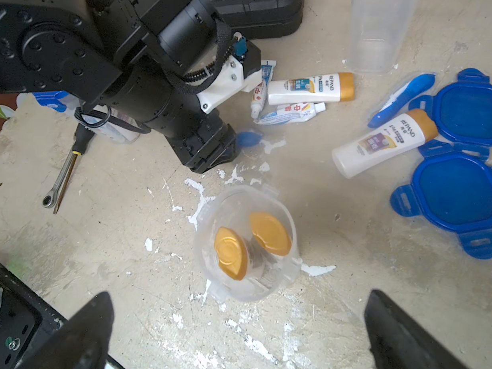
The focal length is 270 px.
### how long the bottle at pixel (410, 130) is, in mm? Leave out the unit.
123

